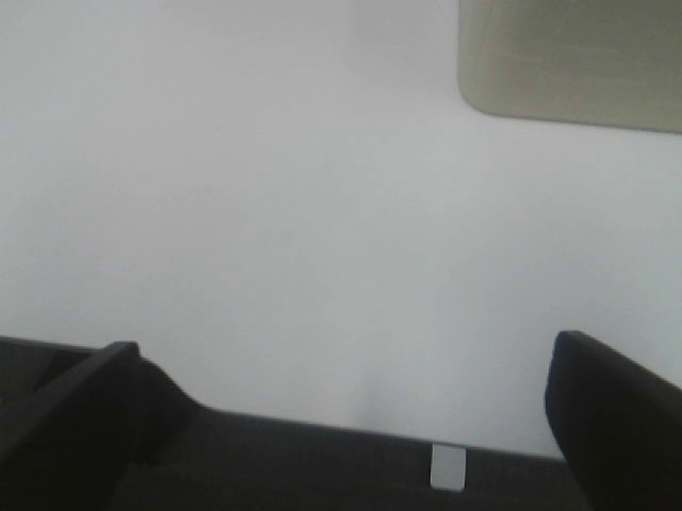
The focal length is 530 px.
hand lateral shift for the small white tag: 6.2 cm right
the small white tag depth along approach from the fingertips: 13.0 cm
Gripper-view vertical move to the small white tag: down
